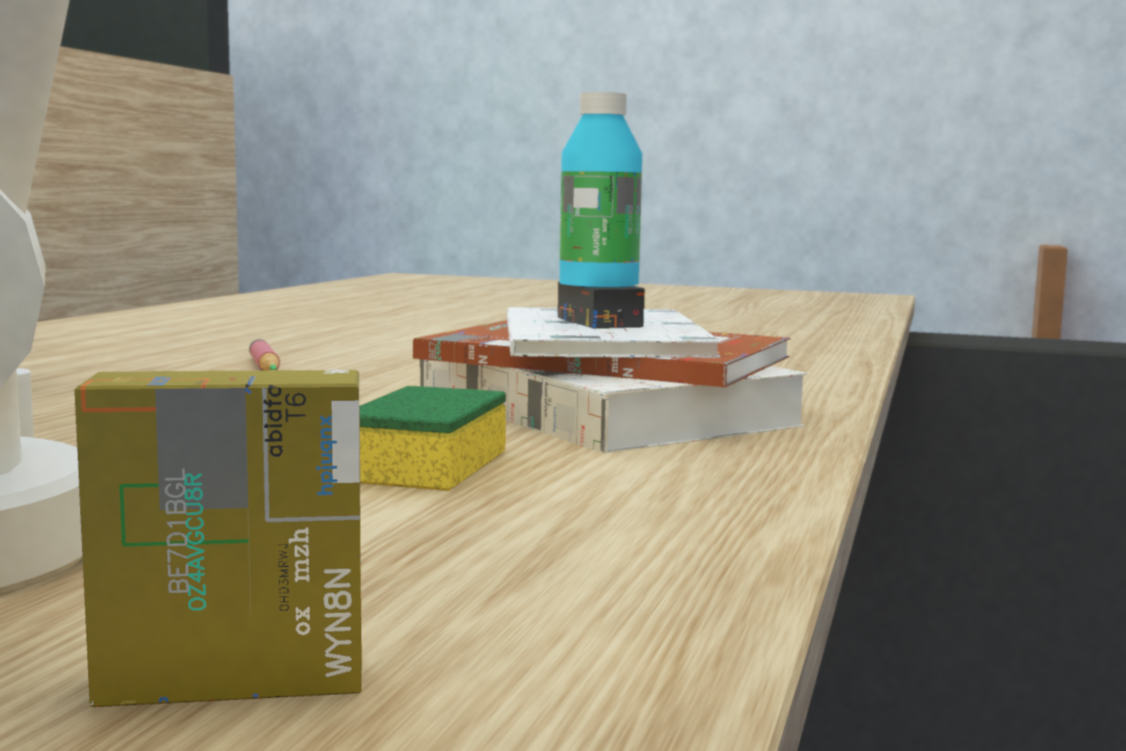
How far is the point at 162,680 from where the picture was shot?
0.32 m

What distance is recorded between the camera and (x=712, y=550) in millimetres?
474

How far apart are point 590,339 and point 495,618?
31.0 cm

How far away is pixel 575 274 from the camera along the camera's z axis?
2.442ft

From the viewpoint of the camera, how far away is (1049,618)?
1.53 m

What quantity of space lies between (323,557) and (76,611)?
122mm

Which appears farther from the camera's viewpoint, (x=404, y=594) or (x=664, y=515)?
(x=664, y=515)

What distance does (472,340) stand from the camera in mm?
742

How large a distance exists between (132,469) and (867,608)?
1426mm

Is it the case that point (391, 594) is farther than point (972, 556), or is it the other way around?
point (972, 556)

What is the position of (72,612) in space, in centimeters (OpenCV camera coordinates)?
(-16.5, 8.0, 39.3)

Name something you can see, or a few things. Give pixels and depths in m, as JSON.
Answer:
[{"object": "book", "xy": [617, 342], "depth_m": 0.682}, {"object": "box", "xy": [220, 535], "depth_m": 0.319}]

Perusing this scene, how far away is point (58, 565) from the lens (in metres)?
0.42

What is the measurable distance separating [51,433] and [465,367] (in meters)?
0.25

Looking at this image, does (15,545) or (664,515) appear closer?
(15,545)

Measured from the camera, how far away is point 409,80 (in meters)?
3.10

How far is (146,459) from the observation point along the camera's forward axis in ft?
1.03

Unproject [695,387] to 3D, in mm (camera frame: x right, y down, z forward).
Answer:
(76, 7, 676)
